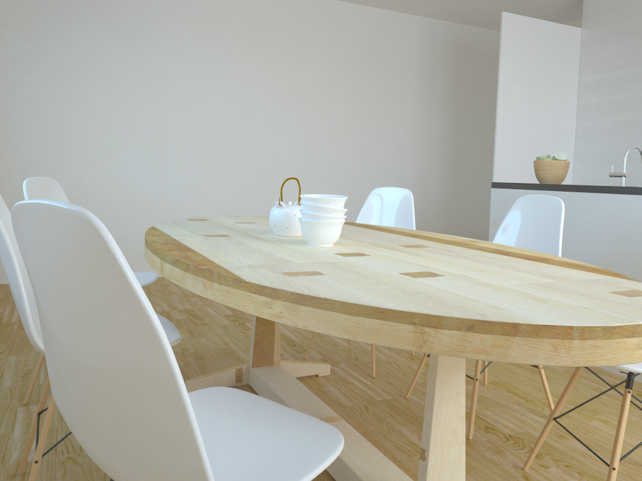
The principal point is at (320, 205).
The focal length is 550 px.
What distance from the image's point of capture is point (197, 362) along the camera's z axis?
2.76 meters

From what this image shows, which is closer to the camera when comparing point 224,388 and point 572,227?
point 224,388

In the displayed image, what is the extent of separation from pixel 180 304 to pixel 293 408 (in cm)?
211

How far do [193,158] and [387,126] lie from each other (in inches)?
82.3

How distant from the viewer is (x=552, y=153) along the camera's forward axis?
5060 mm

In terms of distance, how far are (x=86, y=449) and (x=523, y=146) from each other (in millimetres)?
4663

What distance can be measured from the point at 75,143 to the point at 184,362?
260cm

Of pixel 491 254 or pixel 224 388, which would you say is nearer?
pixel 224 388

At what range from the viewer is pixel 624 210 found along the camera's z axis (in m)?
2.78

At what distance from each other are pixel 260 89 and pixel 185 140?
2.84ft

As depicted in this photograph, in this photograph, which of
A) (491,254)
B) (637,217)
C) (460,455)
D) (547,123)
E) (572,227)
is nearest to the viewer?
(460,455)

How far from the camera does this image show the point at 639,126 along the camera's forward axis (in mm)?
4611

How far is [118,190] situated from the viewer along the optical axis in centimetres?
474

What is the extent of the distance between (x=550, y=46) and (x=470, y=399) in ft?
12.1

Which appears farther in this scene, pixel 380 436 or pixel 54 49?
pixel 54 49

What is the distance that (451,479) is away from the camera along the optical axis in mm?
1341

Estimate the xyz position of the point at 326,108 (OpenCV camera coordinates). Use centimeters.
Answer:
(6, -97, 554)

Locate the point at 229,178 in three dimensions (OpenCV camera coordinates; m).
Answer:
(-0.85, -0.25, 5.15)

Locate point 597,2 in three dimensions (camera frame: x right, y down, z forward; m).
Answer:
(2.48, -1.83, 4.98)

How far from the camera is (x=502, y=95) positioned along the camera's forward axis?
4758 millimetres

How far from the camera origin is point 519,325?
0.87 m

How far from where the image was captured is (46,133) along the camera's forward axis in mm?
4473

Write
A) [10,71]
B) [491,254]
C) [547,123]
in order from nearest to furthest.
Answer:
[491,254] < [10,71] < [547,123]
